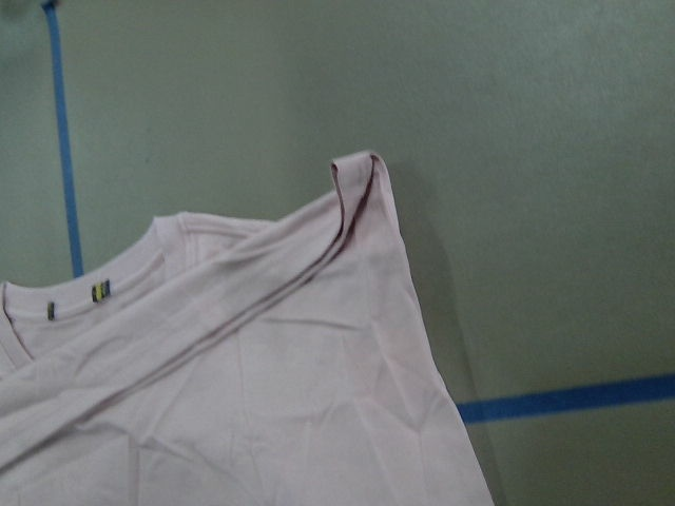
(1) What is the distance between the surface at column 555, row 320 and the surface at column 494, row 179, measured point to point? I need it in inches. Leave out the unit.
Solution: 2.8
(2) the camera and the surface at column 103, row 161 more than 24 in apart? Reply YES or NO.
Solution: NO
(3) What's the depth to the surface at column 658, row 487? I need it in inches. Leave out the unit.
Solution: 7.6
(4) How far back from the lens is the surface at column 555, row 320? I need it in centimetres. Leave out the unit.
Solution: 21.5
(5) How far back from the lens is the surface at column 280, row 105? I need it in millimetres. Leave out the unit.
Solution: 286
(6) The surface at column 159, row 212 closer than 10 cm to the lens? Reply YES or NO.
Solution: NO
